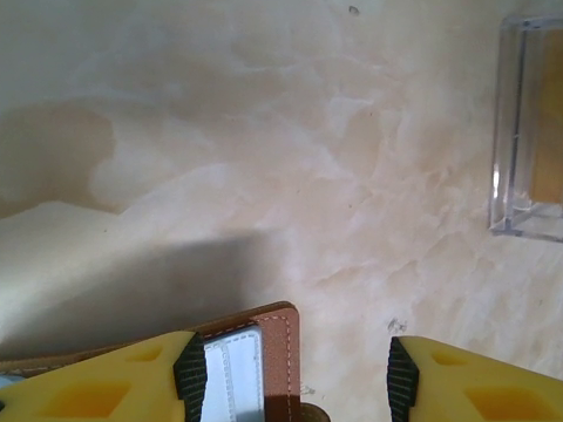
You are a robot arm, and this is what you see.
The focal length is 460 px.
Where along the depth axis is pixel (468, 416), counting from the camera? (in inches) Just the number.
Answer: 2.4
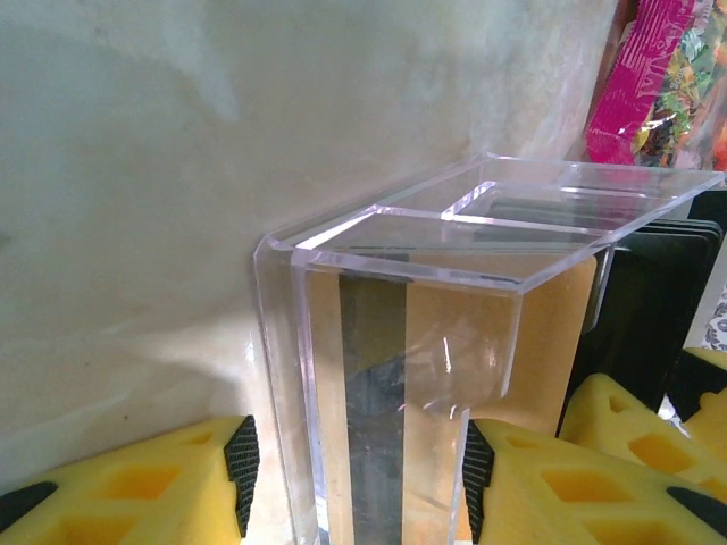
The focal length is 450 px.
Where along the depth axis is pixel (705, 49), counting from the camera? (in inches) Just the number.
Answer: 9.2
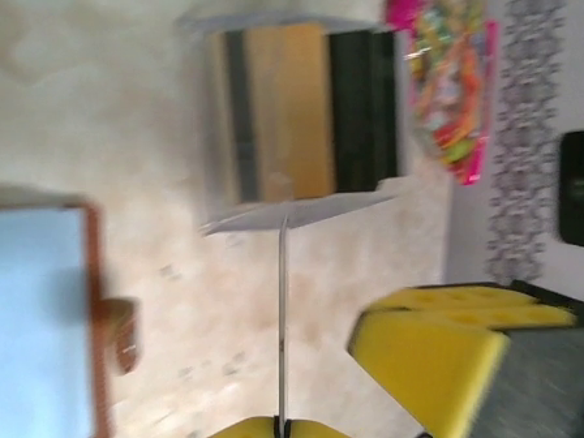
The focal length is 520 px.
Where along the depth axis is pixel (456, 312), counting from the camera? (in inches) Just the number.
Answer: 5.9
